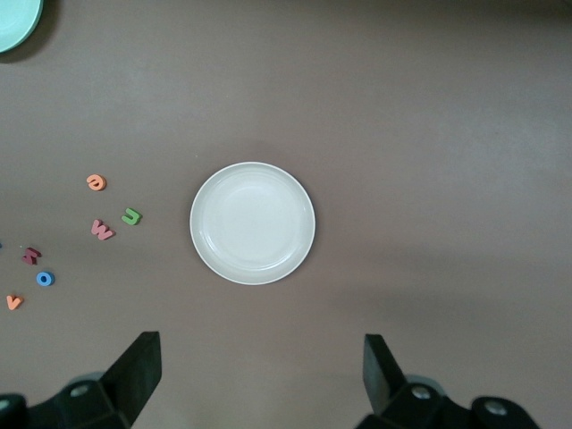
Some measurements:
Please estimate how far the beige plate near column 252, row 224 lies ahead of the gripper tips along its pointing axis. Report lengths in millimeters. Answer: 408
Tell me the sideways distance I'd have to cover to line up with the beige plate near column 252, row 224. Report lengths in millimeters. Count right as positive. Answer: -44
